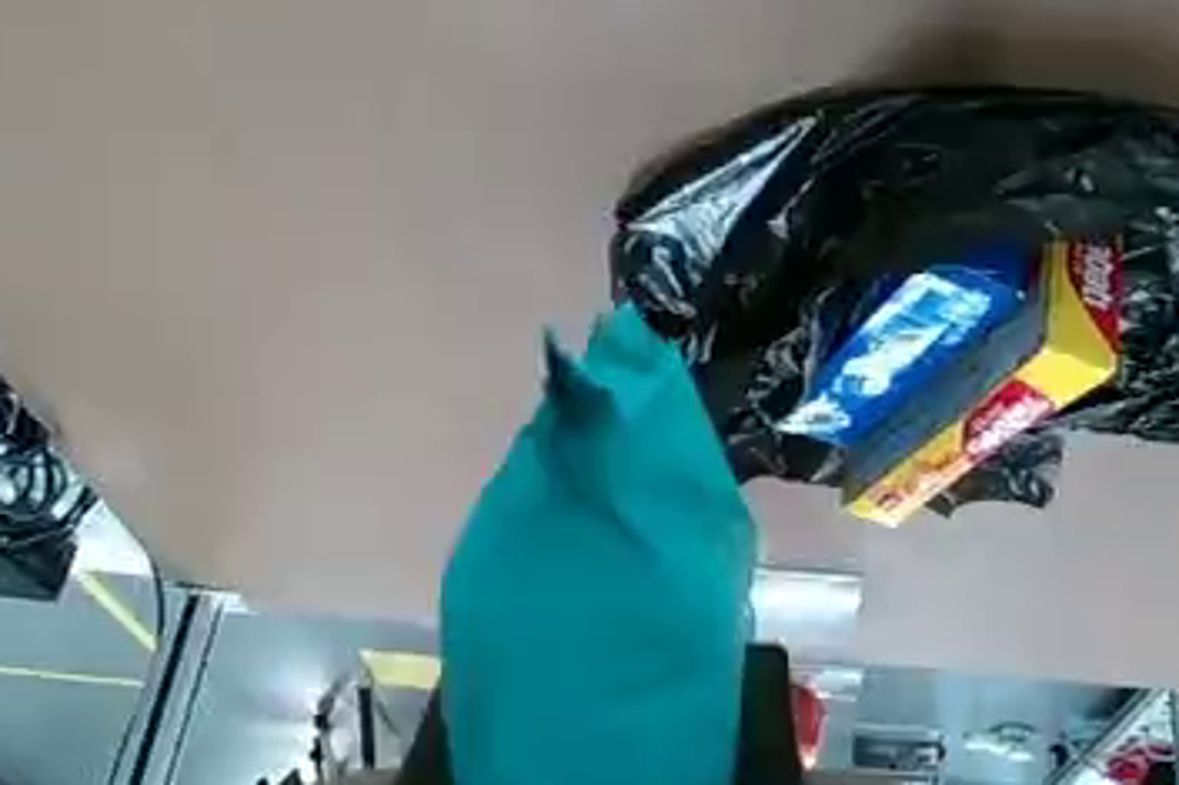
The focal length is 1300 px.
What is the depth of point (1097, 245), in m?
0.55
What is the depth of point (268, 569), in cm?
111.6
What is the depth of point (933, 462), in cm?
66.7
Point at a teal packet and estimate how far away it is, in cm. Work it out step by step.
Position in the image: (596, 609)
Edges: (442, 663), (739, 676)
Size in the image = sqrt((739 - 442)^2 + (676 - 663)^2) = 297 px
Physical size ≈ 2.8 cm
Distance from the camera = focal length * physical size / size in the image = 1300 * 2.8 / 297 = 12.3 cm
